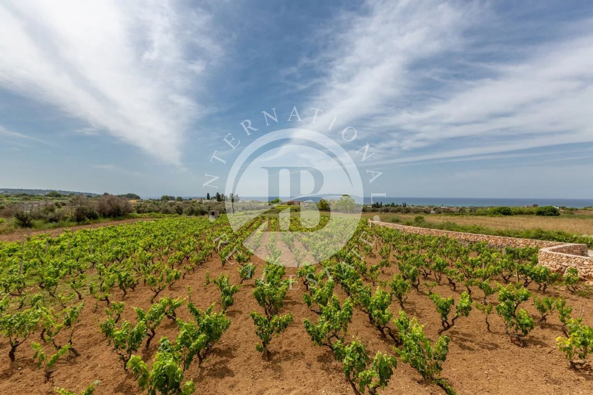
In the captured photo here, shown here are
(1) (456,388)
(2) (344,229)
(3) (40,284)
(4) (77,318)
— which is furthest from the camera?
(2) (344,229)

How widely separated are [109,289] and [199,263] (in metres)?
4.23

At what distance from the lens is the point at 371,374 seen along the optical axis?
13.5 ft

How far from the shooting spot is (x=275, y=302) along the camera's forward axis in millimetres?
7641

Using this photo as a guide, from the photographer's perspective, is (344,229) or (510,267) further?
(344,229)

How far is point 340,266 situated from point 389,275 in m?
3.49

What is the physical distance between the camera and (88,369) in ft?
17.8

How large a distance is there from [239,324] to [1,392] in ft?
15.6

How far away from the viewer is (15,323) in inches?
219

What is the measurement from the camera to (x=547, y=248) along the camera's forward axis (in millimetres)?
13414

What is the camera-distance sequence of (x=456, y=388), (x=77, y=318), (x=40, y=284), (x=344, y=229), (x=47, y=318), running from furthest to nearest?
1. (x=344, y=229)
2. (x=40, y=284)
3. (x=77, y=318)
4. (x=47, y=318)
5. (x=456, y=388)

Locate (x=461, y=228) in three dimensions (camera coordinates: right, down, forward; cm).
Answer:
(1560, 297, 2366)

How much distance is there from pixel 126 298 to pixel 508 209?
53319 mm

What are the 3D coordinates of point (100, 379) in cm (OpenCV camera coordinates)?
(-402, 375, 513)

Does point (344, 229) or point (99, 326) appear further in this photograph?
point (344, 229)

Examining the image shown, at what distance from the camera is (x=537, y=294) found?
9.95 meters

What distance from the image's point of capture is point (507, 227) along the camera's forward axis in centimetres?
2422

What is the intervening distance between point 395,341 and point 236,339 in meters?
4.12

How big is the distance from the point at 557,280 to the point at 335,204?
57.3 m

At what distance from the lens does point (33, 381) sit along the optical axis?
16.7 ft

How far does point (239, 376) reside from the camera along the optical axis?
5.24m

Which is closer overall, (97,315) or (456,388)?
(456,388)

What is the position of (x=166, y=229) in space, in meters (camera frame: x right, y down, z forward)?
(-11.86, 2.94, 22.77)
